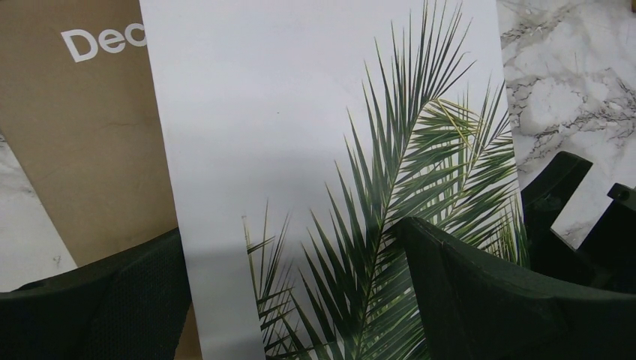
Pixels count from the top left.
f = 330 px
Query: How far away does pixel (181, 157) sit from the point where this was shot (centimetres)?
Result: 11.6 cm
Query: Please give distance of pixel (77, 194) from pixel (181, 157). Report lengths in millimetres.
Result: 68 mm
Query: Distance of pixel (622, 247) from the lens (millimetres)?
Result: 181 mm
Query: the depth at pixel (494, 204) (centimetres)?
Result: 16.7 cm
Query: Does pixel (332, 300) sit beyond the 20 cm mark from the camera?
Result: no
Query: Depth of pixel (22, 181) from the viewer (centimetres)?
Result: 17.0 cm
